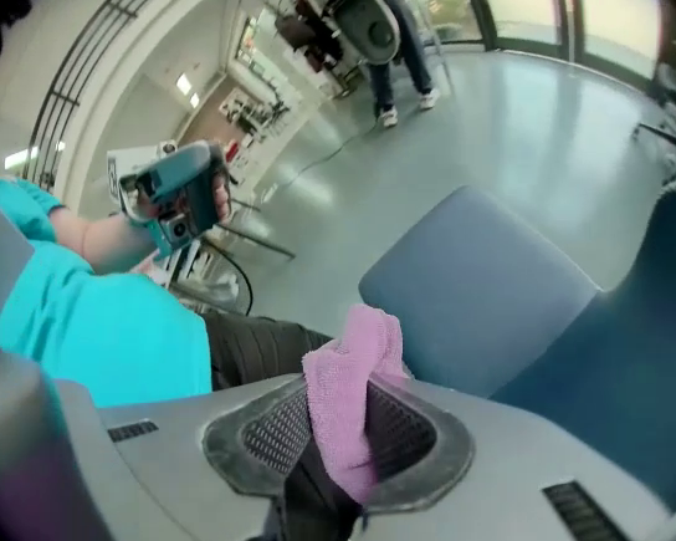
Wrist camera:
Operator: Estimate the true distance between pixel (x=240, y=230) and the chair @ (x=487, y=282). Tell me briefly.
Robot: Best guess: 1.23 meters.
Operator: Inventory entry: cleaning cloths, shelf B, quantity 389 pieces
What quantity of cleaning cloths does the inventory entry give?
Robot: The entry gives a quantity of 389 pieces.
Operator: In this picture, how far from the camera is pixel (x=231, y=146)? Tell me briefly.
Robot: The camera is 3.68 meters from pixel (x=231, y=146).
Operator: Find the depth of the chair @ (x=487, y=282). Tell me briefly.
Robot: Approximately 0.29 meters.
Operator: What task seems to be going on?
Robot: Picking up or moving a cloth with a gripper
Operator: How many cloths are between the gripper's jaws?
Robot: There is one cloth between the jaws.
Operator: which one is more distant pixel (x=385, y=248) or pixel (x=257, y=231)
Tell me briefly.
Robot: That's pixel (x=257, y=231).
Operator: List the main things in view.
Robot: A pink cloth, gripper jaws, a blue-grey chair, a person in a turquoise top, a handheld device, another person's legs, a shiny floor, glass doors
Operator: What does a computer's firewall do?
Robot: A firewall filters network traffic to block unwanted connections.
